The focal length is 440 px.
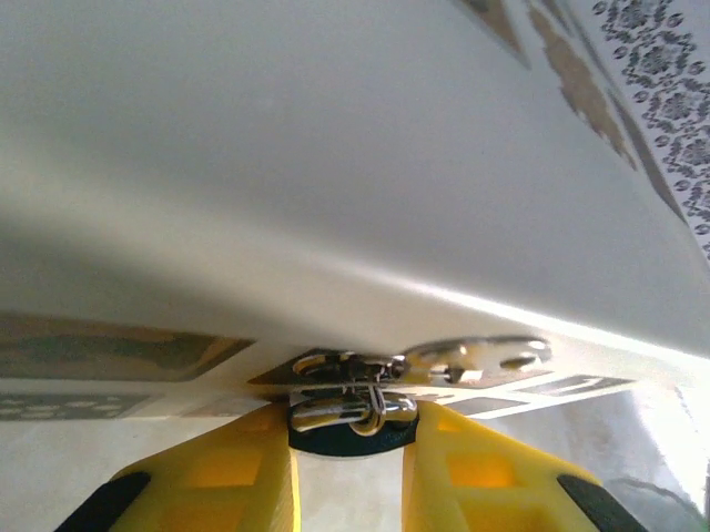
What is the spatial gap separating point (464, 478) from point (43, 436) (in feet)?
0.290

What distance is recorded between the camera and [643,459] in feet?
1.008

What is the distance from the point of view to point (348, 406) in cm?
7.6

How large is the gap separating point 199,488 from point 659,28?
65.5 centimetres

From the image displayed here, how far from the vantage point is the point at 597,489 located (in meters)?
0.060

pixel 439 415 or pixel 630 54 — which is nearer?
pixel 439 415

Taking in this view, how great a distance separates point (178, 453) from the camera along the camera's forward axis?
0.228 feet

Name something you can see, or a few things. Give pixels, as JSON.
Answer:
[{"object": "padlock", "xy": [353, 426]}, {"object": "cream box", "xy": [334, 166]}, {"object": "shiny hasp", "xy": [477, 357]}]

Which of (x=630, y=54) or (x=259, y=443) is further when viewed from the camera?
(x=630, y=54)

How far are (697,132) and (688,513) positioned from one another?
0.415 meters

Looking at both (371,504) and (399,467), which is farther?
(371,504)

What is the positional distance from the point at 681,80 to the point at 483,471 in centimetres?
61.4

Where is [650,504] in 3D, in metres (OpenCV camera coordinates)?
(0.204, 0.159, 0.291)

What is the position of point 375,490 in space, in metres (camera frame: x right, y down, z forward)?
(0.009, 0.075, 0.148)

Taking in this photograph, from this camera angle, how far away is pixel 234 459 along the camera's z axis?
7.2 cm

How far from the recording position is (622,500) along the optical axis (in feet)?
0.873

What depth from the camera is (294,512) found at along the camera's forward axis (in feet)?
0.224

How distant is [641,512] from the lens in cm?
27.7
